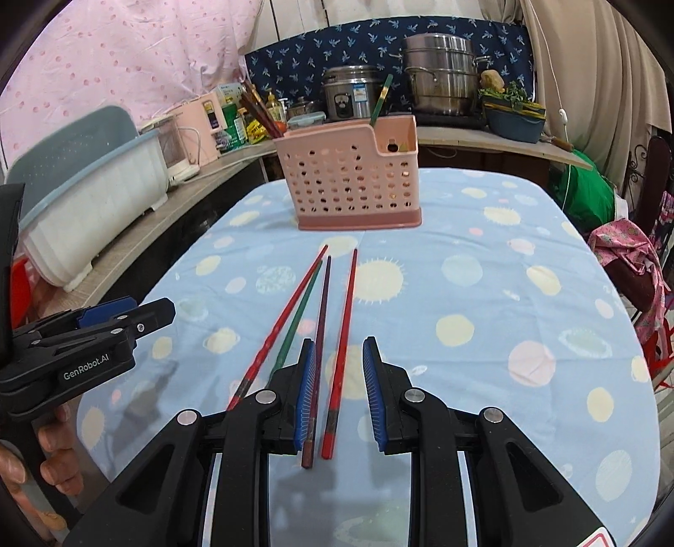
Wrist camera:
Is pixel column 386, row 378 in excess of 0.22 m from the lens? No.
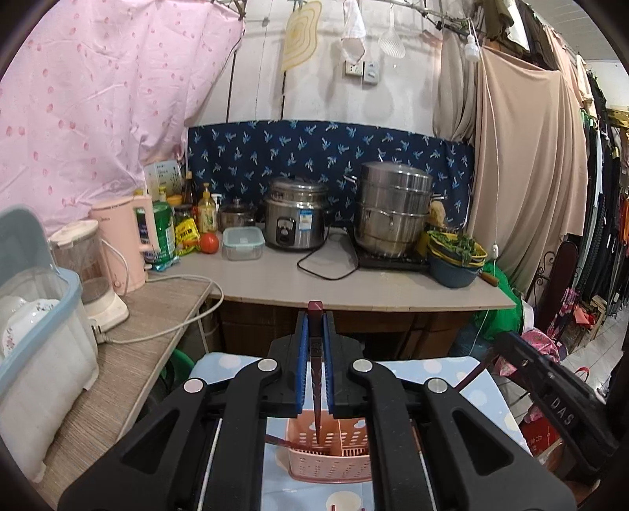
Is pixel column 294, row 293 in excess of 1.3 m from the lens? No.
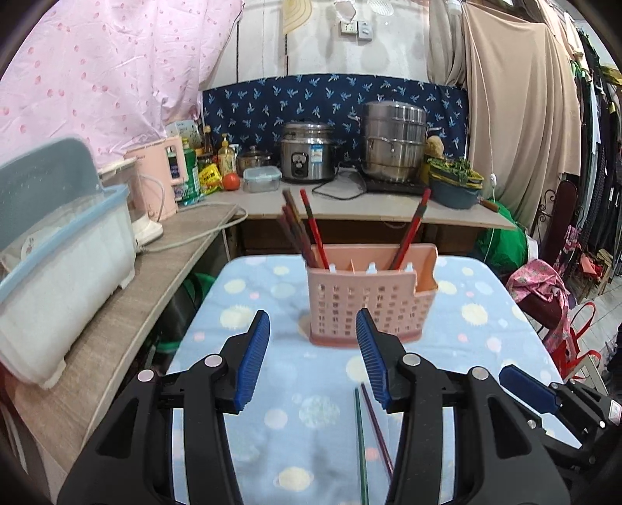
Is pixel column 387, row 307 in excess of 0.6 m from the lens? No.
